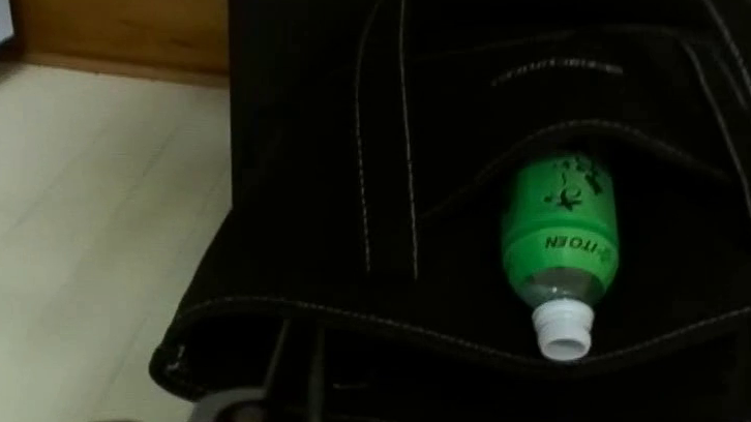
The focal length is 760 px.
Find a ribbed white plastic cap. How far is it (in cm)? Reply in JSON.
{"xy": [565, 318], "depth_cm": 39.8}
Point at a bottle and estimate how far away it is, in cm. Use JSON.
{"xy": [561, 219], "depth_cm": 41.3}
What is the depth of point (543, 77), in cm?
47.3
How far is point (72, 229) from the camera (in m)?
0.78
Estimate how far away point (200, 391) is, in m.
0.42
